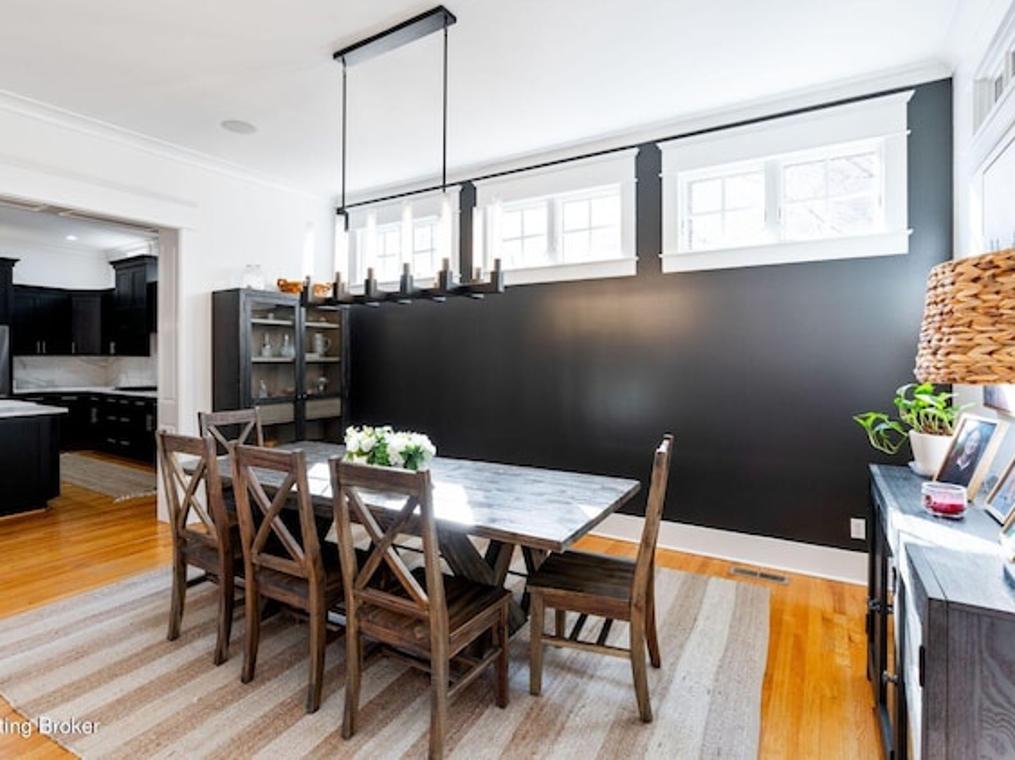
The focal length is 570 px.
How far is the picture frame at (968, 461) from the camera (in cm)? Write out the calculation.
Edge pixels: (986, 416), (954, 484)
Actual size ≈ 27.0 cm
Size in the image = √((986 - 954)² + (484 - 416)²) = 75 px
Distance from the camera = focal length · actual size / size in the image = 570 · 27.0 / 75 = 205.2 cm
